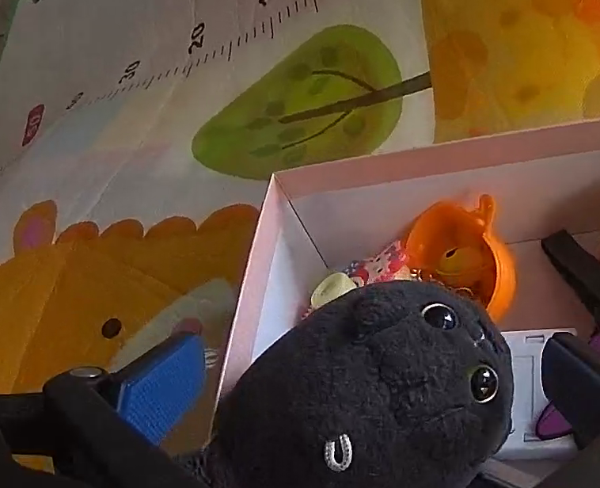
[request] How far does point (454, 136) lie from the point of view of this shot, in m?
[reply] Somewhere near 0.319 m.
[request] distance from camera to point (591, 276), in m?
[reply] 0.202 m from the camera.
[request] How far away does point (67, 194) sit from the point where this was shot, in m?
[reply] It's 0.434 m away.
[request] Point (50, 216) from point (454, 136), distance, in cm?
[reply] That's roughly 29.4 cm.
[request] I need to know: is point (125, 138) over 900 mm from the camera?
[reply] Nope.
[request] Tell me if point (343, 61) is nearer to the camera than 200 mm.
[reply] Nope.
